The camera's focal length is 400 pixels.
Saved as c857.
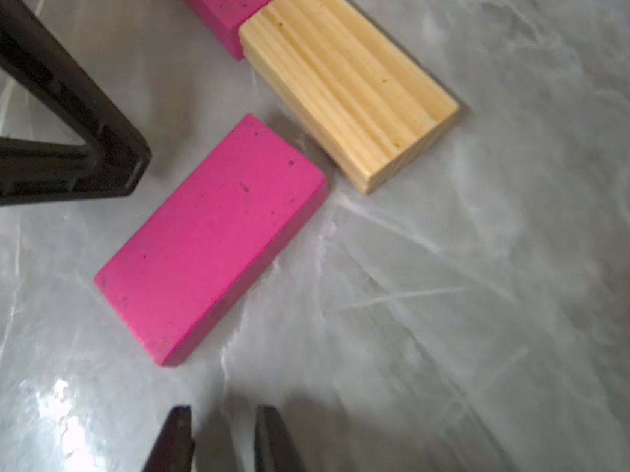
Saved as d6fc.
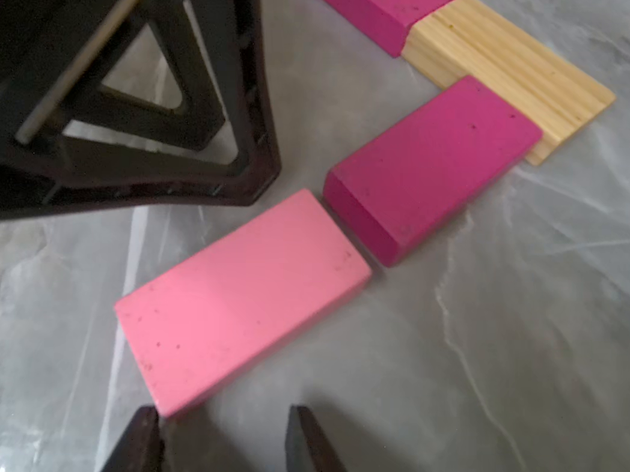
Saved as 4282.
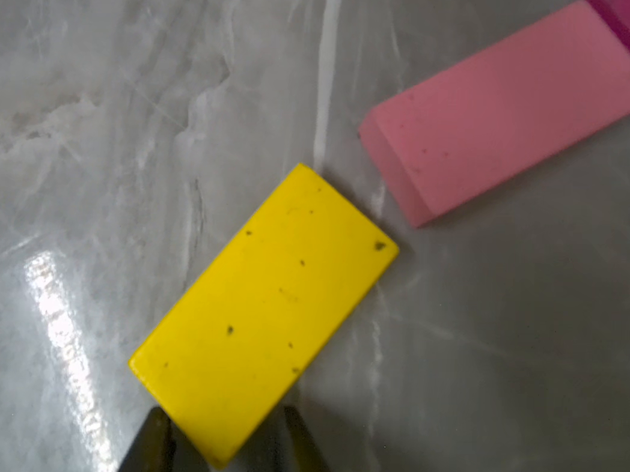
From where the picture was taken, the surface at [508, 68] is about 0.109 m away.
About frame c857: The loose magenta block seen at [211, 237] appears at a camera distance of 0.099 m.
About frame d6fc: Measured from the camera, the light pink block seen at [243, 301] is 0.100 m away.
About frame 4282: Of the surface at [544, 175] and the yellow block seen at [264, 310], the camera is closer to the yellow block seen at [264, 310].
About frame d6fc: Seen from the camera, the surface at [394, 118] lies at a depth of 0.150 m.
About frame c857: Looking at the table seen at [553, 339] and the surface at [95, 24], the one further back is the surface at [95, 24].
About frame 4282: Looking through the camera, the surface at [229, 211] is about 0.109 m away.
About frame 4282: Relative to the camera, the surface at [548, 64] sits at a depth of 0.110 m.
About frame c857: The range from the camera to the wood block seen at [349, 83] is 0.111 m.
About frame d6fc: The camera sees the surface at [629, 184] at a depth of 0.151 m.
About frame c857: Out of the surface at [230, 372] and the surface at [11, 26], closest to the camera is the surface at [11, 26].
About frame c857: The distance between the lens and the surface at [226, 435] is 0.103 m.
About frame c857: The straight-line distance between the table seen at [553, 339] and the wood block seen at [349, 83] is 0.074 m.
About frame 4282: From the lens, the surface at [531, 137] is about 0.106 m away.
